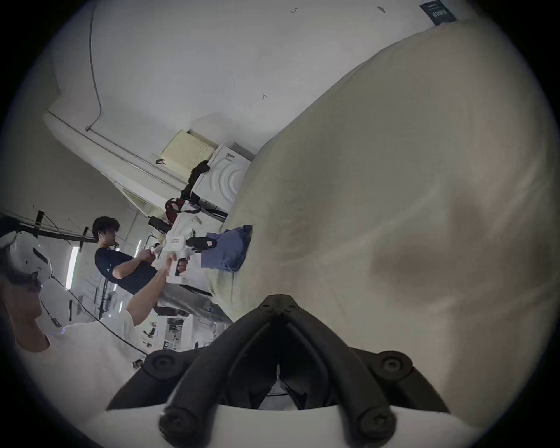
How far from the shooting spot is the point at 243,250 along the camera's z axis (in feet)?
1.774

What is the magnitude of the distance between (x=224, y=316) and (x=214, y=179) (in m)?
1.085

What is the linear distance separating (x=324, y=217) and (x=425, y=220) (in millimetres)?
175

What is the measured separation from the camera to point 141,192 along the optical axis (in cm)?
168.1

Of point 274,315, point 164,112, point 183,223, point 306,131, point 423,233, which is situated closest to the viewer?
point 274,315

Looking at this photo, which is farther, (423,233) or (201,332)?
(201,332)

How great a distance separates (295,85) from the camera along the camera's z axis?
811 millimetres

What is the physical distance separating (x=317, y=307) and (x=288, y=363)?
0.154 metres

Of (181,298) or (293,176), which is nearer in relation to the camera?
(293,176)

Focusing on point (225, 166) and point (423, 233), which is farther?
point (225, 166)

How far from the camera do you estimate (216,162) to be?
1.307 m

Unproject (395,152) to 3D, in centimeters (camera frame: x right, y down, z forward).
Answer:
(18.6, -11.5, 20.8)

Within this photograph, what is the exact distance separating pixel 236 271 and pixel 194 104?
149.9 centimetres

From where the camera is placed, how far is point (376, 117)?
0.273 meters

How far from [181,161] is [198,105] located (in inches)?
21.84

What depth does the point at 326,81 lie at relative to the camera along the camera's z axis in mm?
720

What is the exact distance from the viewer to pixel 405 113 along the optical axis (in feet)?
0.673

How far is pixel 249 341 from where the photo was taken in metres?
0.062

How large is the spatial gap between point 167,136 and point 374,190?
233.3cm

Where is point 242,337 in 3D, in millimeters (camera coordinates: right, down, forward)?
(-17, 51, 63)

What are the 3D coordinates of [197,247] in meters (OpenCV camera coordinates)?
(-0.311, 0.089, 0.574)

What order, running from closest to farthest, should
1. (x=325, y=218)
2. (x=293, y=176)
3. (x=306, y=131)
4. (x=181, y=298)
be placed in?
1. (x=325, y=218)
2. (x=293, y=176)
3. (x=306, y=131)
4. (x=181, y=298)

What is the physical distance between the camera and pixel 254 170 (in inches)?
43.21
